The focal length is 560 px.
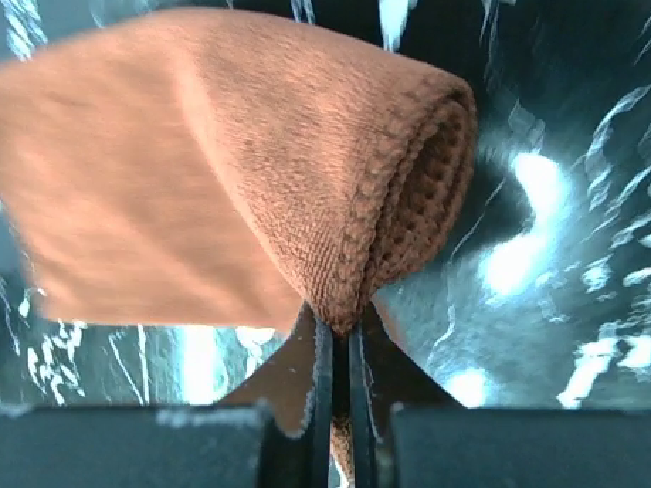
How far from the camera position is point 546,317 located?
224 millimetres

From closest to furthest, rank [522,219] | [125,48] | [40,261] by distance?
[522,219] < [125,48] < [40,261]

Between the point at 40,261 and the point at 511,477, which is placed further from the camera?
the point at 40,261

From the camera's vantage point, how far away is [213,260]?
0.278m

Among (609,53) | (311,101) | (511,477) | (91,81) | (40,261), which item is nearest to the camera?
(511,477)

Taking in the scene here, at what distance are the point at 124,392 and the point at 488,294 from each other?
0.266 metres

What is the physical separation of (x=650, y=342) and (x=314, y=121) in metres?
0.163

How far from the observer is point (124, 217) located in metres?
0.285

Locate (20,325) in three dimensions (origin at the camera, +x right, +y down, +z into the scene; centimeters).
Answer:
(-21.4, 5.7, 39.8)

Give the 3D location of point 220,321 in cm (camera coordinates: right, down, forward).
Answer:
(-5.5, 4.1, 29.8)

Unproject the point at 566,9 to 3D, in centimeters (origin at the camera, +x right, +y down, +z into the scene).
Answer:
(7.7, -7.5, 17.2)

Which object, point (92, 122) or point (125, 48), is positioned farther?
point (92, 122)

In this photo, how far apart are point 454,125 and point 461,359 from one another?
142 mm

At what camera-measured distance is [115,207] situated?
0.933 ft

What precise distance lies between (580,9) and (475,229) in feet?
0.285

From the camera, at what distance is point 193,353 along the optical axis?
1.083 feet

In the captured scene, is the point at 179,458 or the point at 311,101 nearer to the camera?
the point at 179,458

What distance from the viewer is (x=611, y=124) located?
7.13 inches

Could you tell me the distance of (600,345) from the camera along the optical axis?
0.721 ft

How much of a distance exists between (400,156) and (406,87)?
0.021 metres

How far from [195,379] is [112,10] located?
0.687ft

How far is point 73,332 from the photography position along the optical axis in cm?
37.4

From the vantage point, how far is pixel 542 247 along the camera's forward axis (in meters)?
0.211
